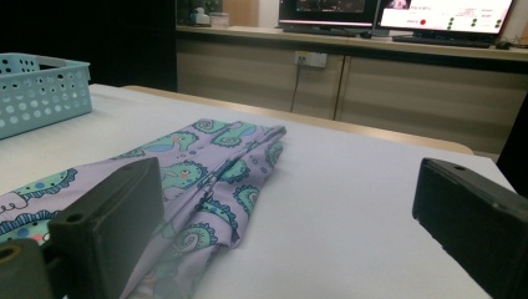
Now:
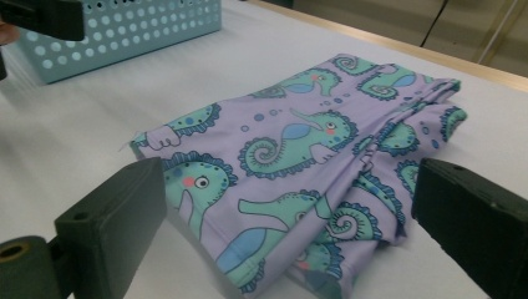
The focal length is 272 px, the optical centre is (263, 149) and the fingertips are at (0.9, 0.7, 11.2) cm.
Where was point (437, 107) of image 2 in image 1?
[263, 144]
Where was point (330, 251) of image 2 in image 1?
[176, 263]
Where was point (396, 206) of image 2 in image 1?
[230, 217]
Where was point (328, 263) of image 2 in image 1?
[173, 273]
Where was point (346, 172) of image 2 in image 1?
[190, 201]
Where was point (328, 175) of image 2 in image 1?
[175, 206]
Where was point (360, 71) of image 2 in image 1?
[215, 130]
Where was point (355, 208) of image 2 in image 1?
[198, 226]
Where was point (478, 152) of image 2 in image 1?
[300, 172]
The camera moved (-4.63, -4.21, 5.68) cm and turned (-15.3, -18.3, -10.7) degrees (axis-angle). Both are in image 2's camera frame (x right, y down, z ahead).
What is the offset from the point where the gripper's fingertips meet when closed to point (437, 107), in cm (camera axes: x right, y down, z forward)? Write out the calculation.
Match in image 1: (263, 144)
Lens distortion: small
Corrected for the turn = (263, 144) rotated by (15.3, 18.3, 10.7) degrees = (363, 75)
Shift in x = 363 − 437 = -74 px
Pixels from centre = 363 − 263 = 100 px
Depth = (focal length × move right − pixels from centre × move ahead) / shift = (272 × (-4.63) − 100 × 5.68) / (-74) = (-1259.36 − 568) / (-74) = -1827.36 / (-74) = 24.7 cm
Right of the camera ≈ 16.0 cm
Down from the camera ≈ -3.8 cm
From the fingertips = (right, down, depth) − fingertips = (16.0, -3.8, 24.7) − (0.9, 0.7, 11.2) = (15.1, -4.5, 13.5) cm
Between the fingers? no
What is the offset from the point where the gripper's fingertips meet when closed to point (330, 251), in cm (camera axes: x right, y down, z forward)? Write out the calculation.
Match in image 1: (176, 263)
Lens distortion: small
Corrected for the turn = (176, 263) rotated by (15.3, 18.3, 10.7) degrees = (257, 173)
Shift in y = 173 − 251 = -78 px
Pixels from centre = 173 − 149 = 24 px
Depth = (focal length × move down − pixels from centre × move ahead) / shift = (272 × (-4.21) − 24 × 5.68) / (-78) = (-1145.12 − 136.32) / (-78) = -1281.44 / (-78) = 16.4 cm
Right of the camera = (x − centre x) × depth / focal length = (330 − 263) × 16.4 / 272 = 4.0 cm
Down from the camera = (y − centre y) × depth / focal length = (251 − 149) × 16.4 / 272 = 6.1 cm
From the fingertips = (right, down, depth) − fingertips = (4.0, 6.1, 16.4) − (0.9, 0.7, 11.2) = (3.1, 5.4, 5.2) cm
Between the fingers? no
